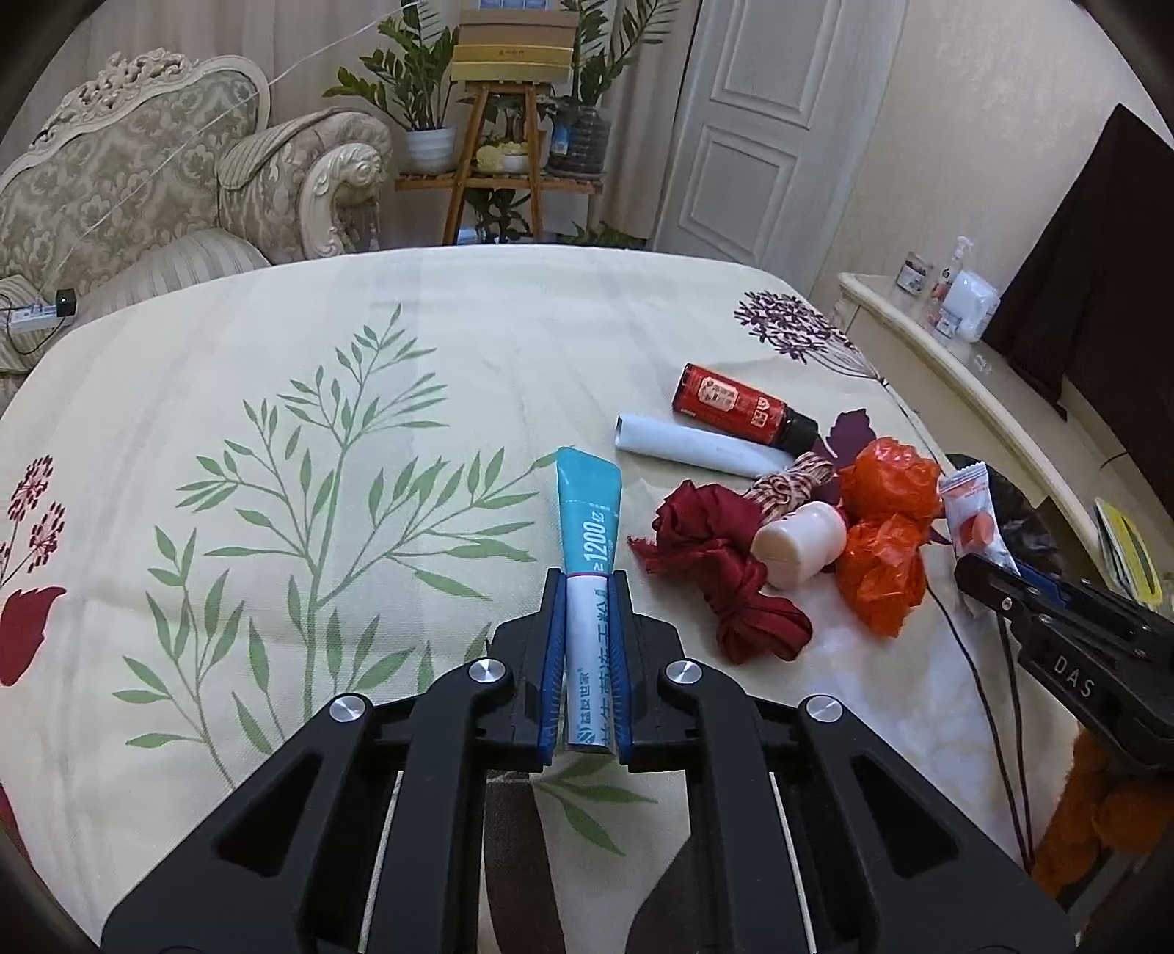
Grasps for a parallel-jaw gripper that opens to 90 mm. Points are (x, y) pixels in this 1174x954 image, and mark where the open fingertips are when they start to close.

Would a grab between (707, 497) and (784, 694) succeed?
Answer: Yes

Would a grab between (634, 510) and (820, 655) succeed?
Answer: Yes

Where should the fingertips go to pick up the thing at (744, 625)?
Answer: [[613, 522], [828, 646]]

